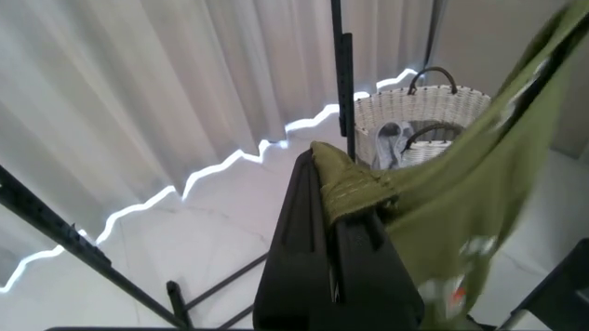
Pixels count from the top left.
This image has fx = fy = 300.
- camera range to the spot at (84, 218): 1.315 m
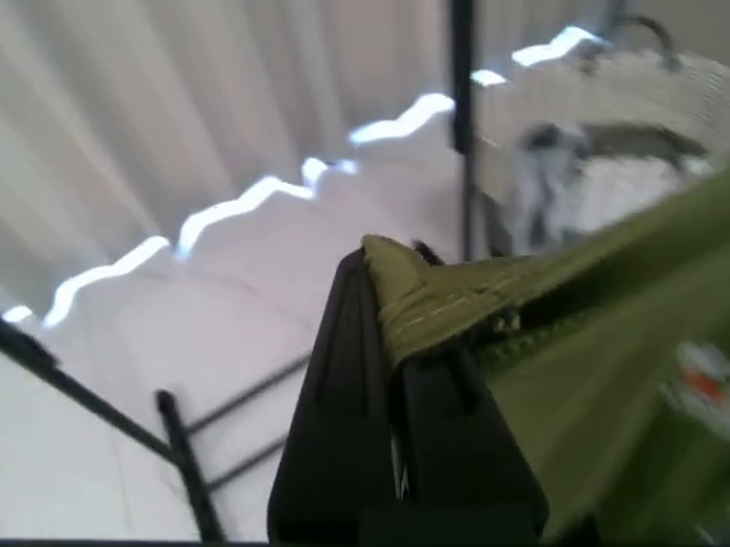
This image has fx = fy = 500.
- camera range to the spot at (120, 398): 1.161 m
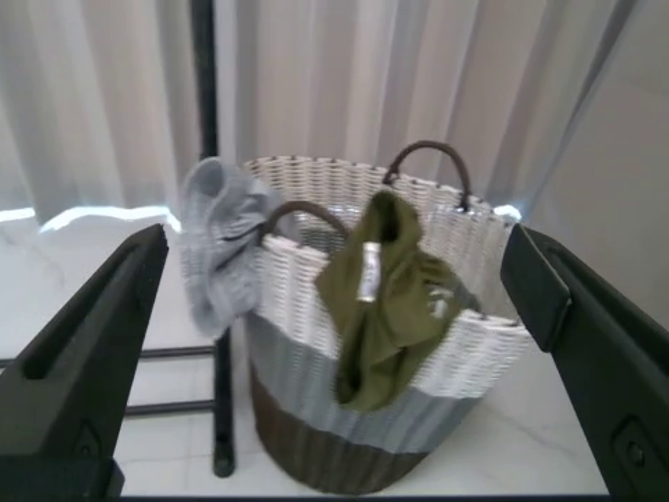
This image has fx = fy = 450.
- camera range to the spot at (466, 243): 0.747 m
